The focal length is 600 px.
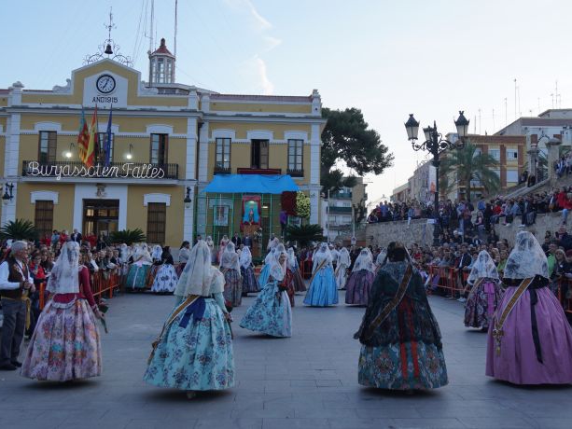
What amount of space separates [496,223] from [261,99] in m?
14.8

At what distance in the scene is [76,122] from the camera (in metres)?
31.8

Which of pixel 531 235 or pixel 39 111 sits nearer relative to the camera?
pixel 531 235

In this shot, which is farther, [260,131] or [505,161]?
[505,161]

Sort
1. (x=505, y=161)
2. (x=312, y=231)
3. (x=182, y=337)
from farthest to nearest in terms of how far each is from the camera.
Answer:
(x=505, y=161)
(x=312, y=231)
(x=182, y=337)

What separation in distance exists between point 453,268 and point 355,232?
2540 centimetres

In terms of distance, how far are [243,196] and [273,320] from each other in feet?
70.4

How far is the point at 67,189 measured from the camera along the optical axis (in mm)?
31492

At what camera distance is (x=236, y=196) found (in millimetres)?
32635

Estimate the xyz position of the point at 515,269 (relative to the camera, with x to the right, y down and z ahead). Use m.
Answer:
(2.92, 0.71, 7.58)

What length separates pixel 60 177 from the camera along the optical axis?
3088cm

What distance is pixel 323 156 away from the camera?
4353cm

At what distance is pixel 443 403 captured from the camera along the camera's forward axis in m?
6.43

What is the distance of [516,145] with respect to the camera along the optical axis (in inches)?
2473

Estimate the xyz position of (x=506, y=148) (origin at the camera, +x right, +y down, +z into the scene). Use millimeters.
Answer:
(23333, -6970, 63115)

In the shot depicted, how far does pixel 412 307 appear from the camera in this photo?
22.3 feet

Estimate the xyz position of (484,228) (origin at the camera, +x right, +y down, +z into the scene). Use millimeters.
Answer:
(8631, 588, 25881)

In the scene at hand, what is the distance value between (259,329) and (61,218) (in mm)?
23337

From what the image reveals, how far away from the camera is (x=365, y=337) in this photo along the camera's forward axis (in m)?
6.83

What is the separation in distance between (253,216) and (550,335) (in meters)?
25.2

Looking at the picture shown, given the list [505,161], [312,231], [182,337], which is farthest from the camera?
[505,161]

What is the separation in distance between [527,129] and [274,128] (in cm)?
3975

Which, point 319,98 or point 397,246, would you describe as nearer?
point 397,246
